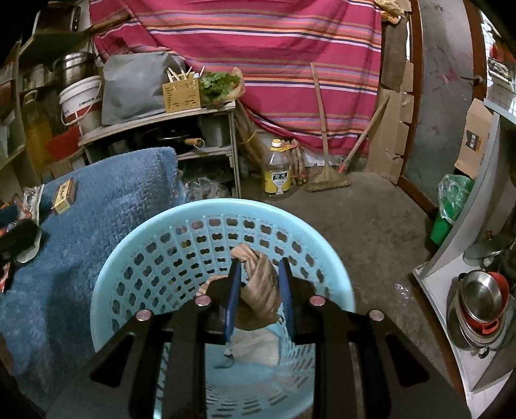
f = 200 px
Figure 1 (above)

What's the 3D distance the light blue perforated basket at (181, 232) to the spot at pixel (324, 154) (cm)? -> Around 119.5 centimetres, point to point.
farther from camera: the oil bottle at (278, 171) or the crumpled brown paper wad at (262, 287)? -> The farther one is the oil bottle.
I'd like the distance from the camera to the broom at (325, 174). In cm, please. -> Maybe 122.7 centimetres.
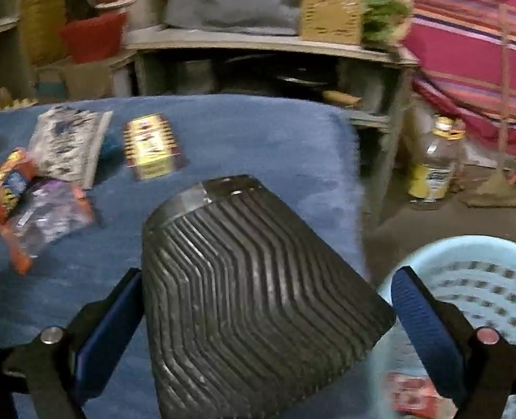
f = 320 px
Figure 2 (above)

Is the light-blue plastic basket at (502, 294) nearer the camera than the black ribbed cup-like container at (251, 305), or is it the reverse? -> Closer: the black ribbed cup-like container
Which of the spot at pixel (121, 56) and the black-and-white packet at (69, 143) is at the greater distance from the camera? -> The spot at pixel (121, 56) is further away.
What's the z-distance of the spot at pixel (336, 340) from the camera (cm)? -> Looks like 8.6 centimetres.
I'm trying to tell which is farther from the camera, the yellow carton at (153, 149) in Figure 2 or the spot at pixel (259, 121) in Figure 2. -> The spot at pixel (259, 121) in Figure 2 is further away.
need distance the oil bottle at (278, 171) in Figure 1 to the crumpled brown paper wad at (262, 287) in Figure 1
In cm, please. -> 98.0 centimetres or so.
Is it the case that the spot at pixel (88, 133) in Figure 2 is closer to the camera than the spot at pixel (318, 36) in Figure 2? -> Yes
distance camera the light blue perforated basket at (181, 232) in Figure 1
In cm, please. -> 25.1 centimetres from the camera.
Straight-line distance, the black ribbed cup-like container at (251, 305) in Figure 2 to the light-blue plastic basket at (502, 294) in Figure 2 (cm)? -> It comes to 33.0 centimetres.
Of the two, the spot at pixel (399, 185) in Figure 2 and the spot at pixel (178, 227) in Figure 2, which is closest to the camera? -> The spot at pixel (178, 227) in Figure 2 is nearer the lens.
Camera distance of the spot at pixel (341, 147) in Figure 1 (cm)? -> Estimated at 128.6 centimetres.
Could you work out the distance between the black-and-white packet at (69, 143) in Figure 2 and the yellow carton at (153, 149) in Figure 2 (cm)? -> About 10.5 centimetres apart.
